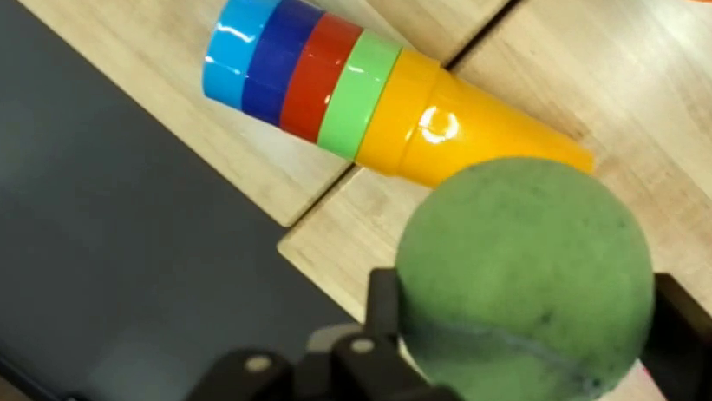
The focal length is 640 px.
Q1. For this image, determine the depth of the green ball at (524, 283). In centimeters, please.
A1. Roughly 13.8 cm from the viewpoint.

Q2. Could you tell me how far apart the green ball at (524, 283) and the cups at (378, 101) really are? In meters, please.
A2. Looks like 0.283 m.

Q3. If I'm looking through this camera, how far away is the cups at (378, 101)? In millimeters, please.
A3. About 409 mm.

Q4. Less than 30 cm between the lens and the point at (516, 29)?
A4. No

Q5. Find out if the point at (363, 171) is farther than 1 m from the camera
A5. No

